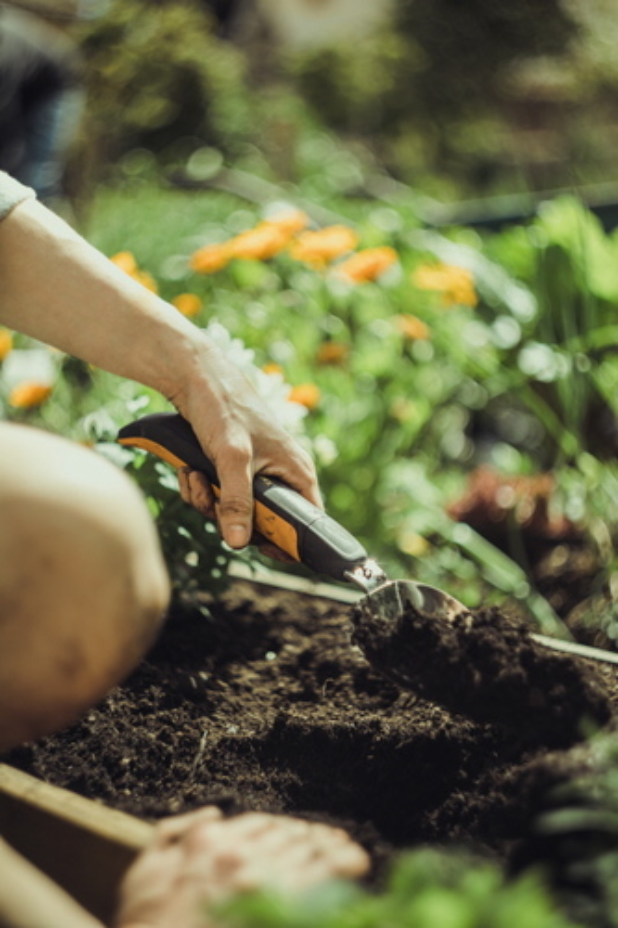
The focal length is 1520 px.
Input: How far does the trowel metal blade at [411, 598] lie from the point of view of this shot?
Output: 89.4 cm
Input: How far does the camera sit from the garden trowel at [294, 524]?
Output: 90.1 cm
